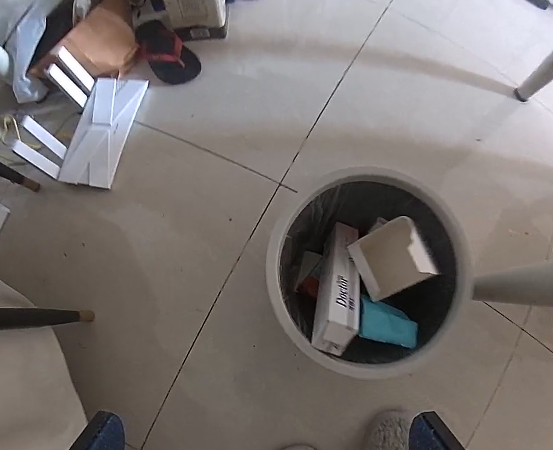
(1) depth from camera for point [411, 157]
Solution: Relative to the camera, point [411, 157] sits at a depth of 65.7 cm.
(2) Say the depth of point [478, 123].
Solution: The depth at point [478, 123] is 68.1 cm.
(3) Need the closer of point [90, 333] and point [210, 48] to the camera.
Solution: Measured from the camera, the closer of point [90, 333] and point [210, 48] is point [90, 333].
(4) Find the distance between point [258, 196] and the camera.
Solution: From the lens, point [258, 196] is about 63.3 cm away.
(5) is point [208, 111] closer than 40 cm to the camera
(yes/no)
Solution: No.
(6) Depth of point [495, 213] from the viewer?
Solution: The z-distance from the camera to point [495, 213] is 63.8 cm.
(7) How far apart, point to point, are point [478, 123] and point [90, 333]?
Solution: The Euclidean distance from point [478, 123] to point [90, 333] measures 86.1 cm.
